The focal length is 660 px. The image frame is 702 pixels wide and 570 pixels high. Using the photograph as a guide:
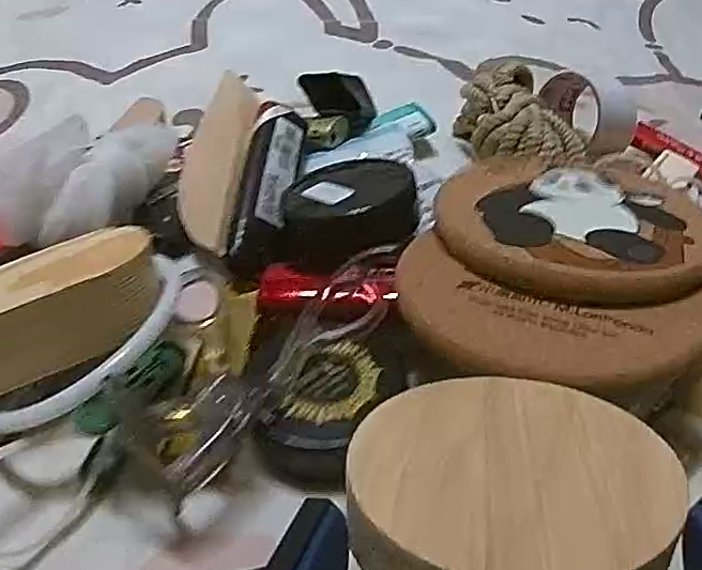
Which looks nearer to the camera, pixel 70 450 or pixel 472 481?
pixel 472 481

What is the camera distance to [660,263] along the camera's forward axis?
0.177 metres

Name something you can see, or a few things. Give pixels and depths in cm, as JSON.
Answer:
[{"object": "round wooden lid", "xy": [517, 497], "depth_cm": 10.8}]

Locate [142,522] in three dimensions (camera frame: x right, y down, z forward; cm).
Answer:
(-6.0, 6.3, 16.8)

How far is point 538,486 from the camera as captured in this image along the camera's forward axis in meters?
0.110

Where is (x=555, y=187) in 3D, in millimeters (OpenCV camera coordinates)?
(70, -35, 218)

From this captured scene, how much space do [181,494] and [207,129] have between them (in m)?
0.164

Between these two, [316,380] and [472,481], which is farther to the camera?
[316,380]

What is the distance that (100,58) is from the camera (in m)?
0.405

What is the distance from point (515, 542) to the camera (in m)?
0.098

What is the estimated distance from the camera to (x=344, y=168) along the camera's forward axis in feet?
0.806

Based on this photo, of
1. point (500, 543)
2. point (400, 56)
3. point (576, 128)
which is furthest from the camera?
point (400, 56)

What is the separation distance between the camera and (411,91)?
1.157 ft

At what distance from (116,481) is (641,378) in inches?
5.84

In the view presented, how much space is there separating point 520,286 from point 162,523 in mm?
120

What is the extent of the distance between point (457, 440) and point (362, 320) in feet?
0.239

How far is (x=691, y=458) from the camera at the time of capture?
170mm

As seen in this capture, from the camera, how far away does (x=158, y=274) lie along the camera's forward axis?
0.203m
